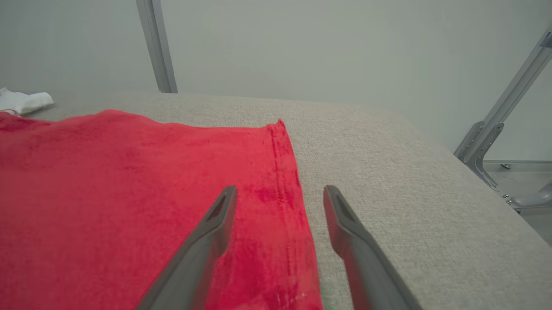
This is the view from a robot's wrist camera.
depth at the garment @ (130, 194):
14 cm
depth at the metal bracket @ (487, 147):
73 cm
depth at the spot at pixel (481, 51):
54 cm
